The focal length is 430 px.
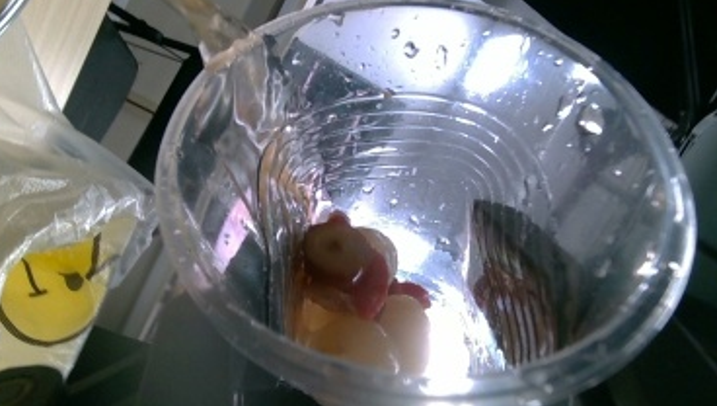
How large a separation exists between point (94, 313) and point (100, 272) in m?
0.028

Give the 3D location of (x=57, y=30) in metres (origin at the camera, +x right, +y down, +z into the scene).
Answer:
(-0.249, -0.143, 0.344)

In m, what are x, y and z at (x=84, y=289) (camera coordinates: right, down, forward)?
(-0.168, 0.053, 0.255)

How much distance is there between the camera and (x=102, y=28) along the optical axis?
3.050 feet

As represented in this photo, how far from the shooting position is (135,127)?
1.415 meters

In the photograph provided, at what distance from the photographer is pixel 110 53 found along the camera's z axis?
101.3cm

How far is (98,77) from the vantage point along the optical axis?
101.2cm

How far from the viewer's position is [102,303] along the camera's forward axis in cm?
26.2

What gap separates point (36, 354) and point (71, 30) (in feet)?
0.896

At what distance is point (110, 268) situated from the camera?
0.258 m

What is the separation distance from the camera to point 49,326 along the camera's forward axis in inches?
9.91

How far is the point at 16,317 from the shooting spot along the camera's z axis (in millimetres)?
245

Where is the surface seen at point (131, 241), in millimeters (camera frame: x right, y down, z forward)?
(-141, 24, 260)

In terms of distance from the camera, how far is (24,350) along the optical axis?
0.247 meters
